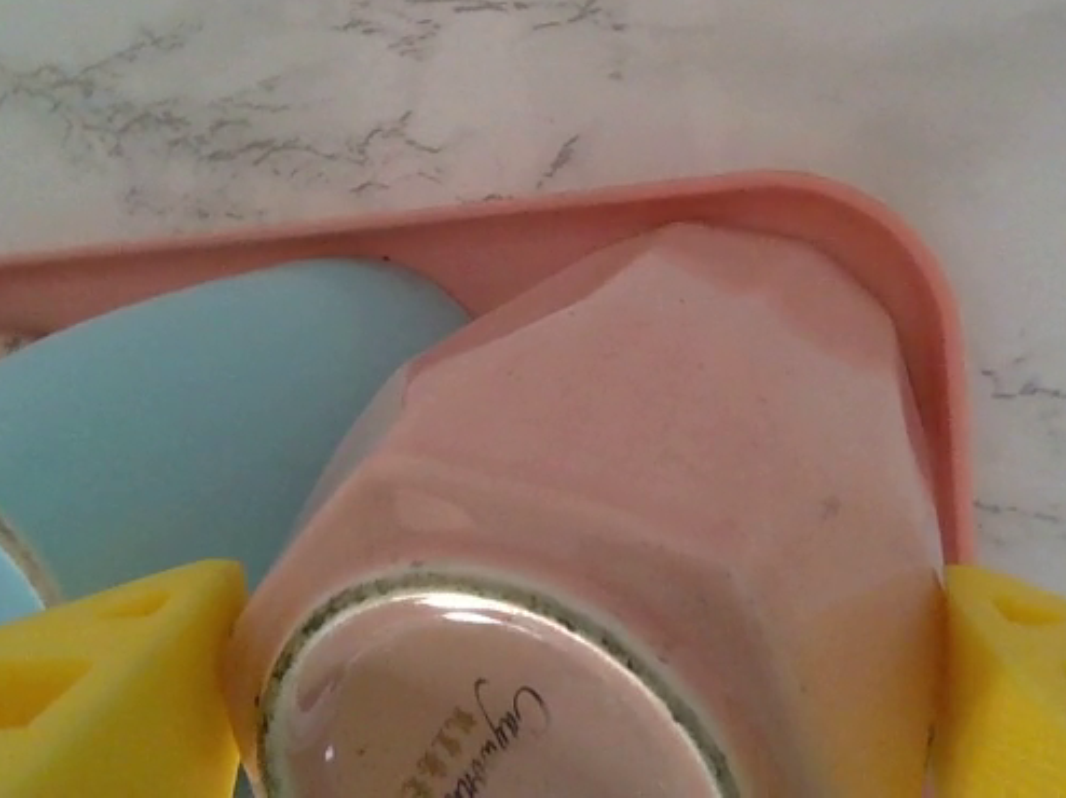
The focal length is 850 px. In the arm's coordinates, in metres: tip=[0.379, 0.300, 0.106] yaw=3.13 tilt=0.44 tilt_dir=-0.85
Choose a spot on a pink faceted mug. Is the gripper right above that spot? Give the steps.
Pink faceted mug: at (616, 551)
Where the gripper would land: (581, 615)
Error right in the image ≈ 0.010 m
Error up in the image ≈ 0.017 m
Image right, in the arm's axes = (cos(yaw), sin(yaw)) = (cos(3.13), sin(3.13)) = (-1.000, 0.012)
Image up, in the arm's axes = (-sin(yaw), cos(yaw)) = (-0.012, -1.000)
Move = error right × image right + error up × image up = 0.010 × (-1.000, 0.012) + 0.017 × (-0.012, -1.000) = (-0.010, -0.017) m
Goal = tip + move = (0.379, 0.300) + (-0.010, -0.017) = (0.369, 0.283) m
Length of the move = √((-0.010)² + (-0.017)²) = 0.01972 m
Lined up (within 0.02 m)? 0.01972 < 0.02, so yes
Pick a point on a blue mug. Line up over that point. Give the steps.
Blue mug: at (160, 436)
Where the gripper would land: (581, 615)
Error right in the image ≈ -0.066 m
Error up in the image ≈ 0.011 m
Image right, in the arm's axes = (cos(yaw), sin(yaw)) = (cos(3.13), sin(3.13)) = (-1.000, 0.012)
Image up, in the arm's axes = (-sin(yaw), cos(yaw)) = (-0.012, -1.000)
Move = error right × image right + error up × image up = -0.066 × (-1.000, 0.012) + 0.011 × (-0.012, -1.000) = (0.066, -0.012) m
Goal = tip + move = (0.379, 0.300) + (0.066, -0.012) = (0.445, 0.288) m
Length of the move = √(0.066² + (-0.012)²) = 0.067 m
Lined up already (within 0.02 m)? 0.067 ≥ 0.02, so no
